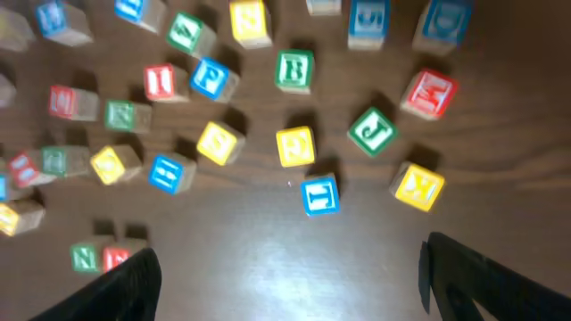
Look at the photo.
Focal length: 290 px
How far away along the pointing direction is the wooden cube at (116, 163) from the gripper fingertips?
7.5 in.
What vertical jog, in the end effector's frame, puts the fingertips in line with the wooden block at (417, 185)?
Down 1.9 in.
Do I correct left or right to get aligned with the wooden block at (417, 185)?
Right.
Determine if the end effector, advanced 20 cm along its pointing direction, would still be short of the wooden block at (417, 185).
No.
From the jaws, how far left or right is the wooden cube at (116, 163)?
Left 6.7 in.
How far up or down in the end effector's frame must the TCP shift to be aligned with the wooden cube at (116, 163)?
Down 2.1 in.
